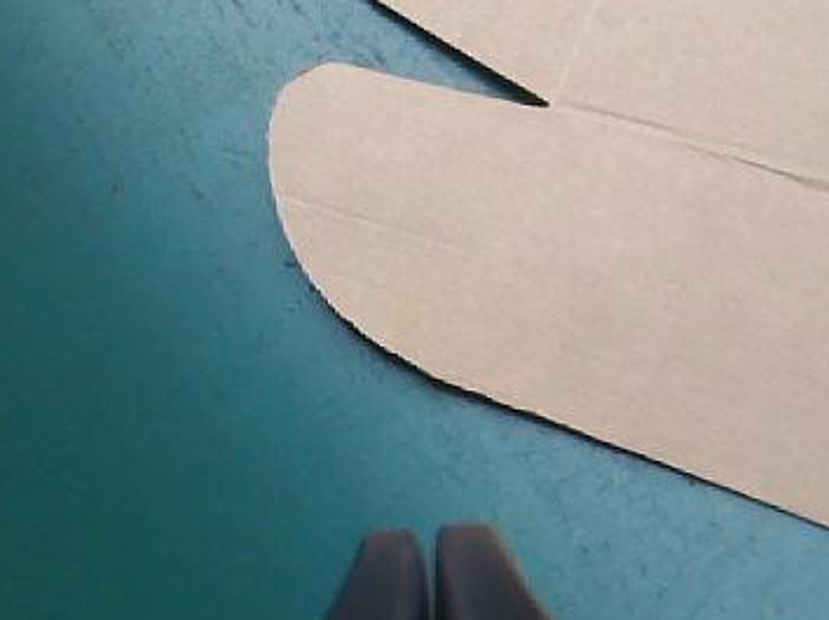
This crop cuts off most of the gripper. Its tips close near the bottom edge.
### Would lining up on the smooth teal-green cover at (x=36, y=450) mean heading right?
No

### The brown cut-cardboard box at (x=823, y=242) — how far ahead of the fingertips along the approach axis? Reply in plain English.
It's 22.7 cm.

### How far must the end effector move forward until its tips are level with the smooth teal-green cover? Reply in plain English.
Approx. 24.5 cm.

### For alignment with the brown cut-cardboard box, is a left correction of the hand required?
No

